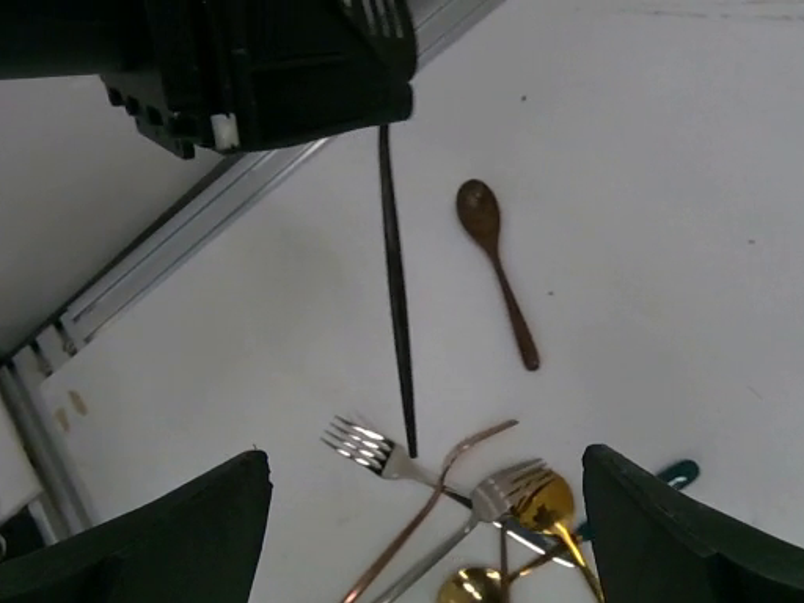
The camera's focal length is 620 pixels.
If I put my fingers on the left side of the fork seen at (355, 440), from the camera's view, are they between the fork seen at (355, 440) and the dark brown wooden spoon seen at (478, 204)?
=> no
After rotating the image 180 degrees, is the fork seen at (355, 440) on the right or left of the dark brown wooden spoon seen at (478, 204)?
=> right
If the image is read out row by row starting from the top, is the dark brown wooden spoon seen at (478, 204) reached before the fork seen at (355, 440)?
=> yes
